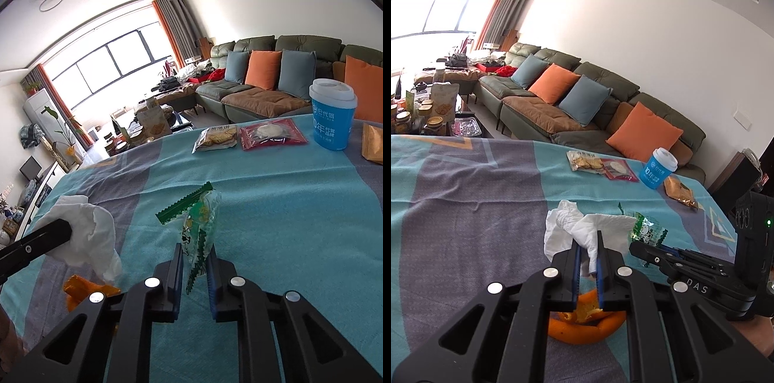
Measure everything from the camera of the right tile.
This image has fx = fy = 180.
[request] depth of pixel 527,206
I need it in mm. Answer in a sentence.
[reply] The estimated depth of pixel 527,206 from the camera is 197 millimeters.
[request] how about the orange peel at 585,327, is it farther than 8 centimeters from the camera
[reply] yes
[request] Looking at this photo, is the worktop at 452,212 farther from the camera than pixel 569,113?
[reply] no
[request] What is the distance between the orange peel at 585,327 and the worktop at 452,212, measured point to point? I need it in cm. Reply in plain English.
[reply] Straight-line distance, the orange peel at 585,327 to the worktop at 452,212: 15.9 centimeters.
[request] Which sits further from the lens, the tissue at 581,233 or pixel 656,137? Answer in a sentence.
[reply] Out of pixel 656,137 and the tissue at 581,233, the one further from the camera is pixel 656,137.
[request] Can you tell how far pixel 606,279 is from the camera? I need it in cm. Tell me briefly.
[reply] Pixel 606,279 sits 7.4 centimeters from the camera.
